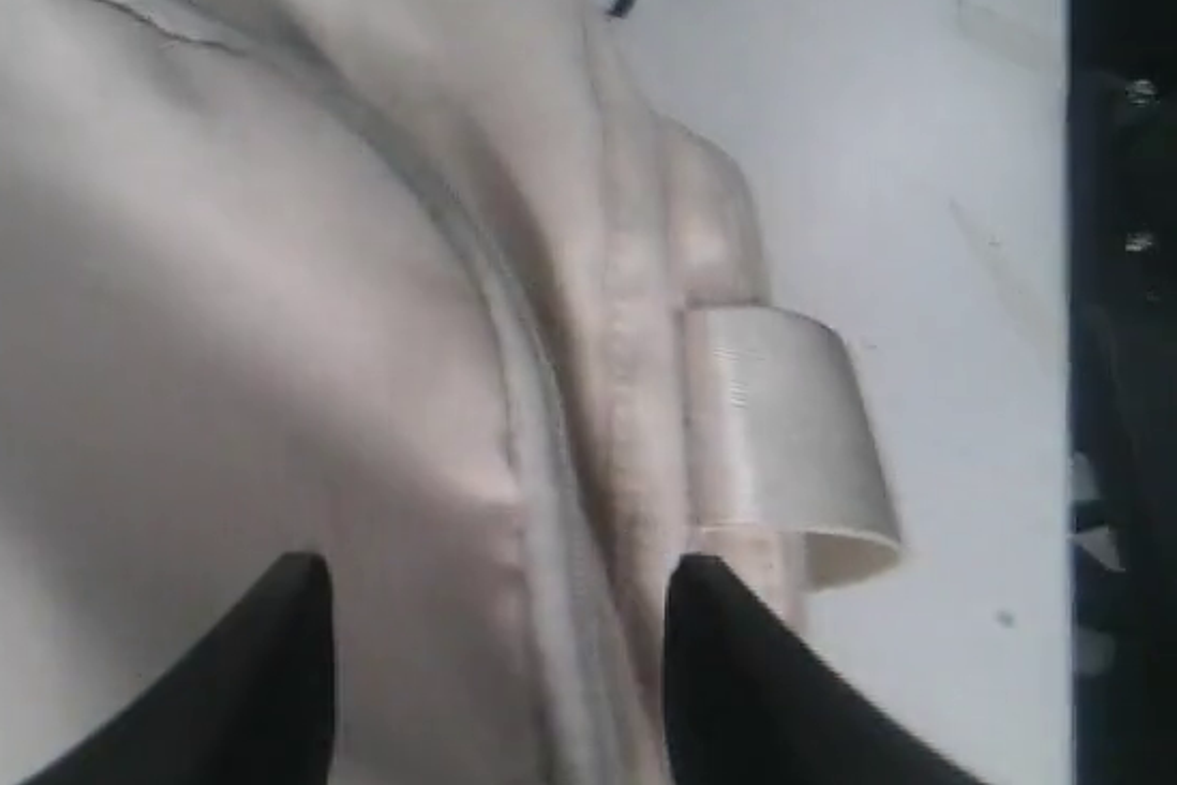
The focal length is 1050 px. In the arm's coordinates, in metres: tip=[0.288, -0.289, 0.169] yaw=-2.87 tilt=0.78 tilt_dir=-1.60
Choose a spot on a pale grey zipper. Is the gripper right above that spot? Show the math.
Pale grey zipper: pixel (545, 528)
Where the gripper would land: (425, 661)
Gap right in the picture ≈ 0.018 m
Gap up in the picture ≈ 0.020 m
Picture right, in the arm's axes = (cos(yaw), sin(yaw)) = (cos(-2.87), sin(-2.87)) = (-0.963, -0.268)
Picture up, in the arm's axes = (-sin(yaw), cos(yaw)) = (0.268, -0.963)
Move = gap right × picture right + gap up × picture up = 0.018 × (-0.963, -0.268) + 0.020 × (0.268, -0.963) = (-0.012, -0.024) m
Target = tip + move = (0.288, -0.289) + (-0.012, -0.024) = (0.276, -0.313) m
Length of the move = √((-0.012)² + (-0.024)²) = 0.027 m
Lined up (within 0.02 m)? 0.027 ≥ 0.02, so no
